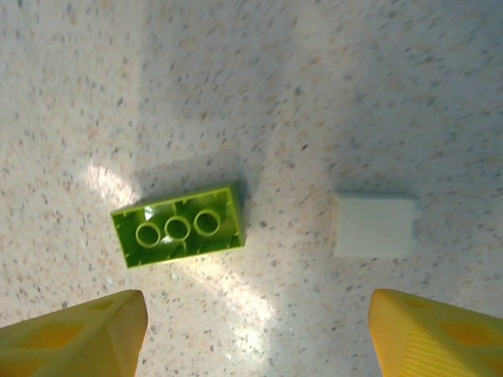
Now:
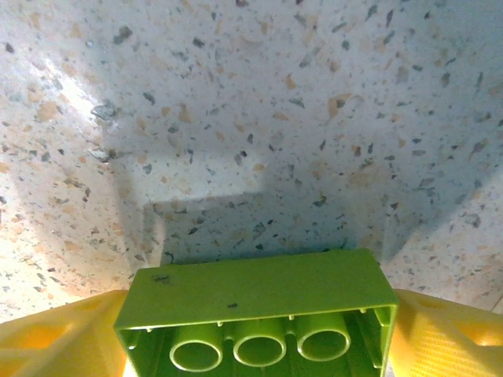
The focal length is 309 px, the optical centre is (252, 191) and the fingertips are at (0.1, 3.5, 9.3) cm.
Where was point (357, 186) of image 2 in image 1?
[224, 152]
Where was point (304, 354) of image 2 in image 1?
[198, 230]
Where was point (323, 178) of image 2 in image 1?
[206, 149]
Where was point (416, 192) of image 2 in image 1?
[252, 152]
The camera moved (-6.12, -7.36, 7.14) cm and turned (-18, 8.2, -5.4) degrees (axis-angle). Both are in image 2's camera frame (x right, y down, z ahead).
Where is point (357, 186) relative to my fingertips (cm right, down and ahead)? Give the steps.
Same point in image 1: (224, 152)
Lens distortion: small
With the camera's turn undone = (224, 152) rotated by (18, -8.2, 5.4) degrees = (182, 38)
Shift in x = 182 − 357 = -175 px
Pixels from centre = 182 − 252 = -70 px
Depth = (focal length × move right − pixels from centre × move ahead) ÷ shift = (309 × (-6.12) − (-70) × 7.14) ÷ (-175) = (-1891.08 − (-499.8)) ÷ (-175) = -1391.28 ÷ (-175) = 8.0 cm
Right of the camera = (x − centre x) × depth ÷ focal length = (357 − 252) × 8.0 ÷ 309 = 2.7 cm
Down from the camera = (y − centre y) × depth ÷ focal length = (186 − 191) × 8.0 ÷ 309 = -0.1 cm
From the fingertips = (right, down, depth) − fingertips = (2.7, -0.1, 8.0) − (0.1, 3.5, 9.3) = (2.6, -3.6, -1.3) cm
Is that point where the fingertips would close? no
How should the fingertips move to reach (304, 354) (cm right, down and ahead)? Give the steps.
Same point in image 1: (198, 230)
Lens distortion: small
With the camera's turn undone = (198, 230) rotated by (18, -8.2, 5.4) degrees = (151, 124)
Shift in y = 124 − 354 = -230 px
Pixels from centre = 124 − 191 = -67 px
Depth = (focal length × move down − pixels from centre × move ahead) ÷ shift = (309 × (-7.36) − (-67) × 7.14) ÷ (-230) = (-2274.24 − (-478.38)) ÷ (-230) = -1795.86 ÷ (-230) = 7.8 cm
Right of the camera = (x − centre x) × depth ÷ focal length = (304 − 252) × 7.8 ÷ 309 = 1.3 cm
Down from the camera = (y − centre y) × depth ÷ focal length = (354 − 191) × 7.8 ÷ 309 = 4.1 cm
From the fingertips = (right, down, depth) − fingertips = (1.3, 4.1, 7.8) − (0.1, 3.5, 9.3) = (1.2, 0.6, -1.5) cm
Is that point where the fingertips would close? yes
